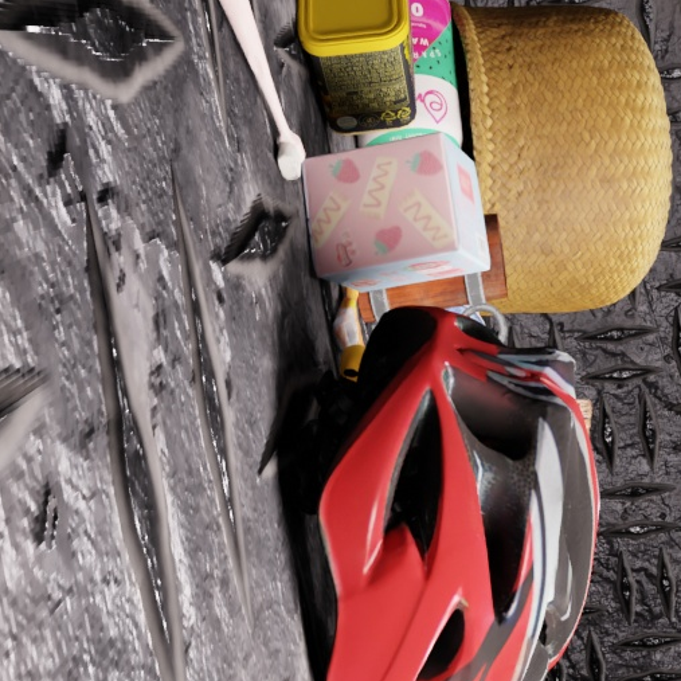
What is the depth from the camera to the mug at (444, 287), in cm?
95.1
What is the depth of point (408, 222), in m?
0.753
